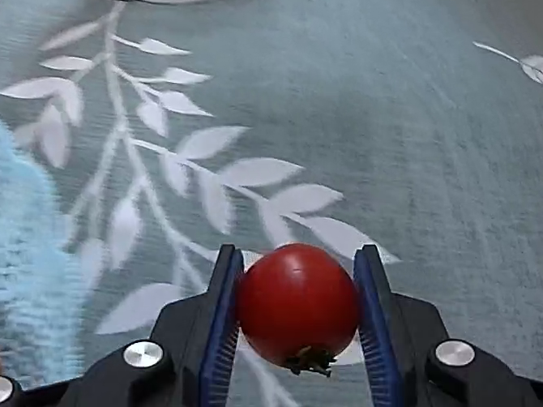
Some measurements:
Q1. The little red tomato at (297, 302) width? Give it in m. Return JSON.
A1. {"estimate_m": 0.029}

